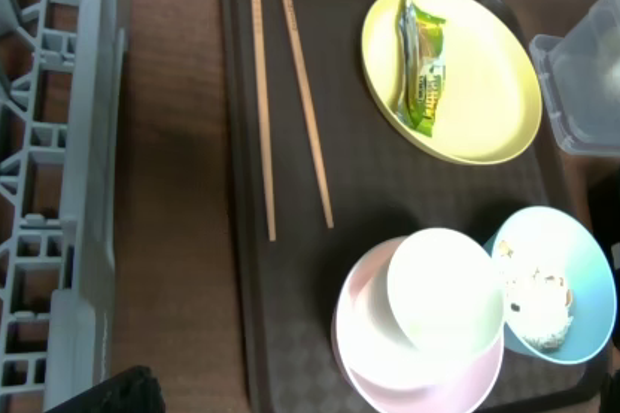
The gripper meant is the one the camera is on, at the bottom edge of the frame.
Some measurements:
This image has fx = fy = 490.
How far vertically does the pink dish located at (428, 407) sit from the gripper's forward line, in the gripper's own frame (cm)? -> Down by 16.6 cm
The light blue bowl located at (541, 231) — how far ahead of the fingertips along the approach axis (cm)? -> 29.3 cm
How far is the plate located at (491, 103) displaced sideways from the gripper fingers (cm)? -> Right by 10.6 cm
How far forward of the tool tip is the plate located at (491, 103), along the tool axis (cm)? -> 39.0 cm
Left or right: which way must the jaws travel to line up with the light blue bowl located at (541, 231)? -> Right
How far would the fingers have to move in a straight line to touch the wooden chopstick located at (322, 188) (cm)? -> 27.3 cm
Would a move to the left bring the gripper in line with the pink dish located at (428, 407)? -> No
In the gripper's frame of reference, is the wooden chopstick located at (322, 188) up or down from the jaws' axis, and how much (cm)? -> Down by 6.1 cm
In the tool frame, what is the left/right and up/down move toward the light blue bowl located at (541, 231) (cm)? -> Right by 13.7 cm / down by 11.2 cm
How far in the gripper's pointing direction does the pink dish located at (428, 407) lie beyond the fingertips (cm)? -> 15.3 cm
